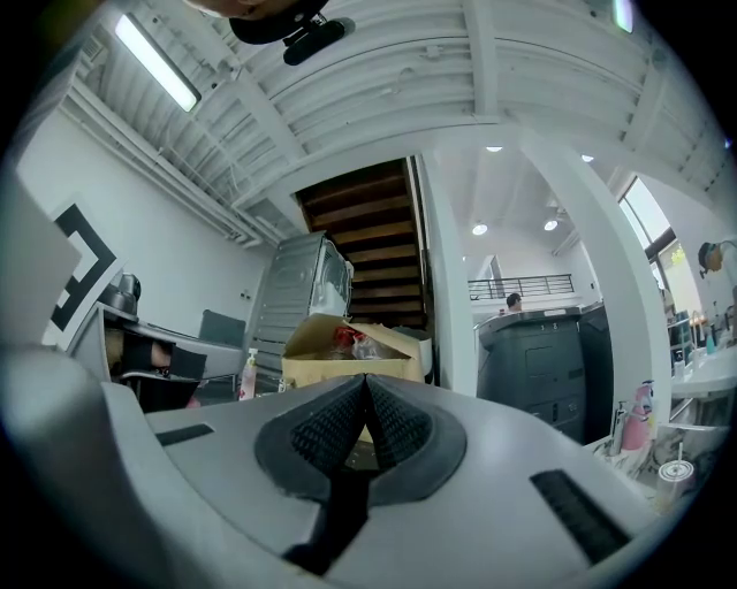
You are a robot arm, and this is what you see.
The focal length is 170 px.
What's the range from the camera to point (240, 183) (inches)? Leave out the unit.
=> 62
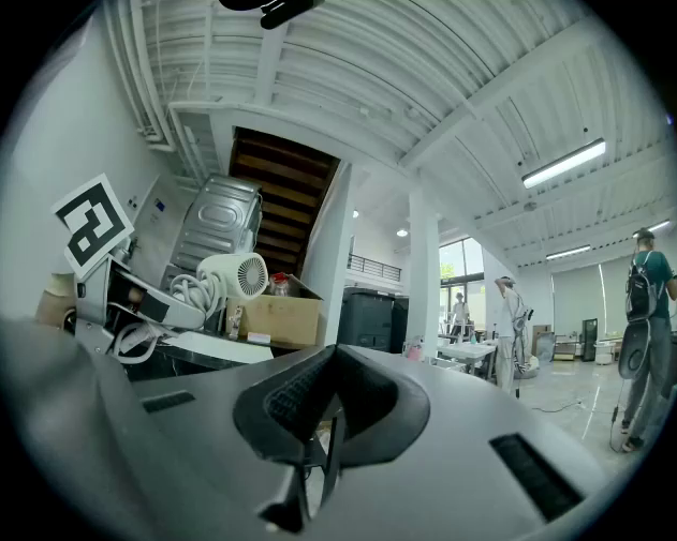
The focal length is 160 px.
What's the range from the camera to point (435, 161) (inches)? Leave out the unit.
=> 62
